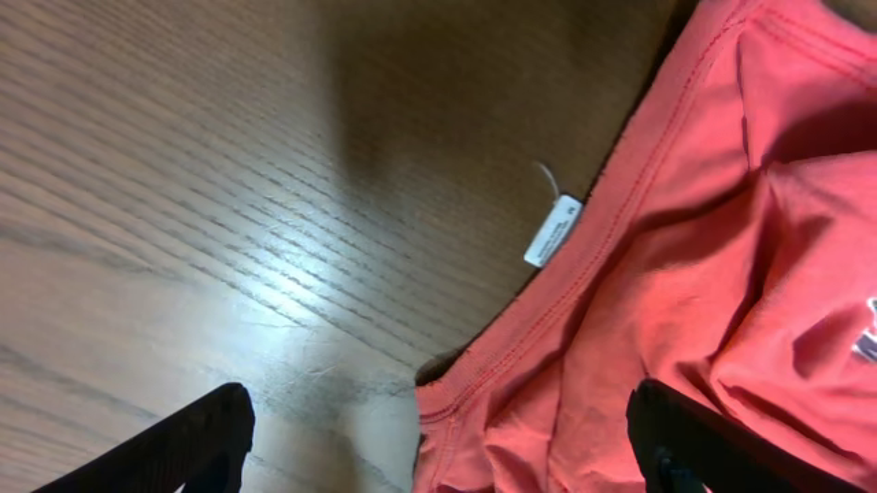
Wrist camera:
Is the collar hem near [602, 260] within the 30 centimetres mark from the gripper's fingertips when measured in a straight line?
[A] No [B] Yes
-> B
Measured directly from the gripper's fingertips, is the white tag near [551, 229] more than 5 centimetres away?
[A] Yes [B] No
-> A
